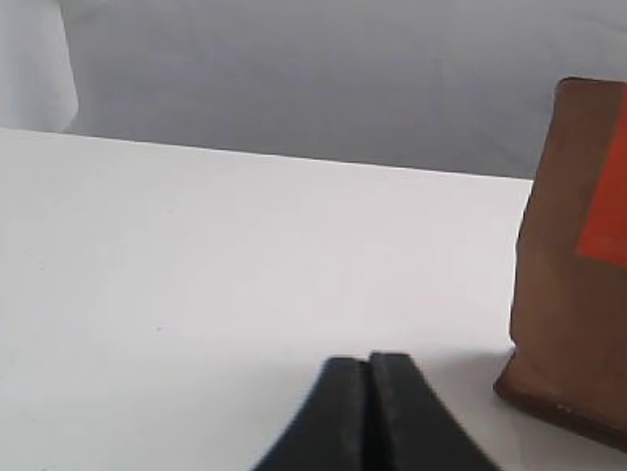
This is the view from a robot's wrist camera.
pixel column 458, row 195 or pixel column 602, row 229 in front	pixel column 602, row 229
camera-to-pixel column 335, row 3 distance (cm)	80.5
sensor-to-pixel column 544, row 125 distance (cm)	81.5
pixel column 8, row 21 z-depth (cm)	83.3
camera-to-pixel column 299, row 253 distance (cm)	54.8
